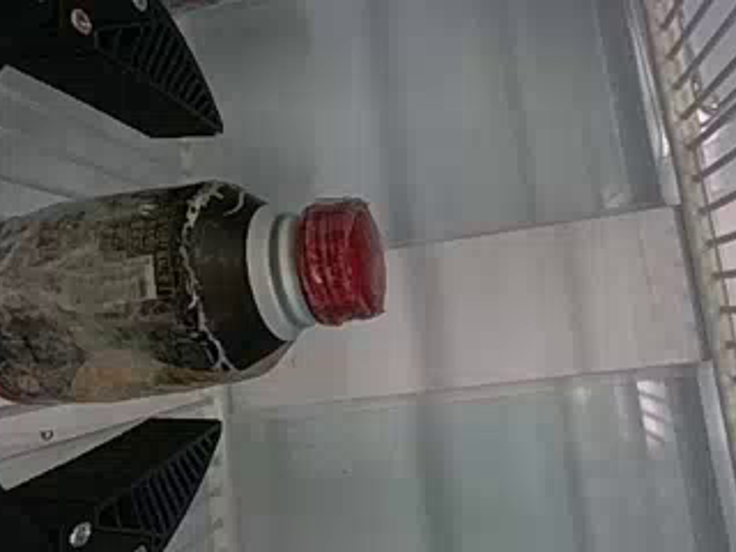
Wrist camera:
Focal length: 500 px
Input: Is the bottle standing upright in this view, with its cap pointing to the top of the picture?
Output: No, it points right.
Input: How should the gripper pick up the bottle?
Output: Grip its body gently from both sides.
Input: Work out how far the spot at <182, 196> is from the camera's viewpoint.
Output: 5.9 in
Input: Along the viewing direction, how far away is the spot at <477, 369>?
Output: 10.6 in
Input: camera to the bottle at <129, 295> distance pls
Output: 5.6 in
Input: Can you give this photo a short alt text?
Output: Bottle between two black gripper fingers
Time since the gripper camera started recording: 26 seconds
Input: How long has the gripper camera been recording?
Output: It has been recording for 26 seconds.
